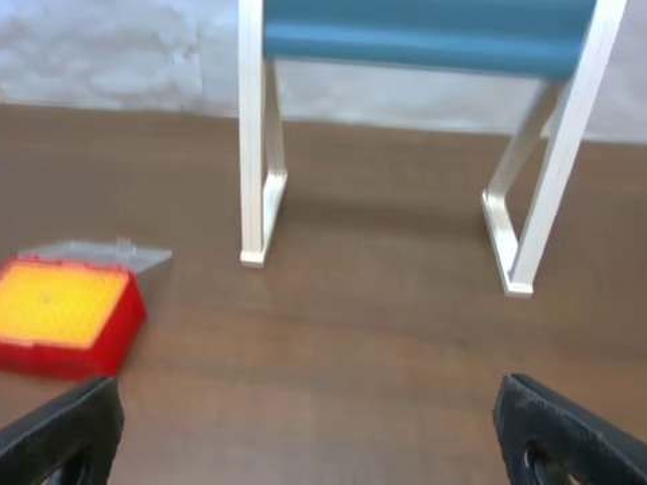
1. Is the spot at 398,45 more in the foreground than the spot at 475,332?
Yes.
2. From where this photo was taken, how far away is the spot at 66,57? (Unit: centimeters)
67.7 cm.
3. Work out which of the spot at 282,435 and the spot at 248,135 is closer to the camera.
The spot at 282,435.
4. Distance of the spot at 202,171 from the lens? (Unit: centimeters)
60.5 cm.
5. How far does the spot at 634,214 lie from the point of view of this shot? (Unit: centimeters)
57.6 cm.
